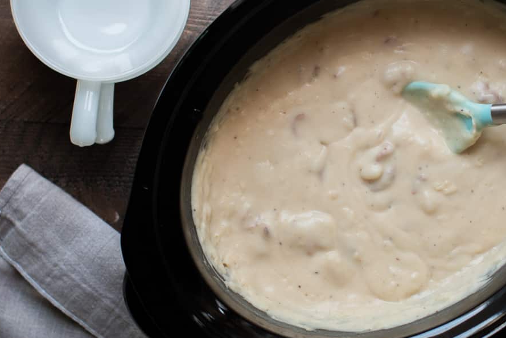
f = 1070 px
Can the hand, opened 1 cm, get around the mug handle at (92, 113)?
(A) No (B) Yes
(A) No

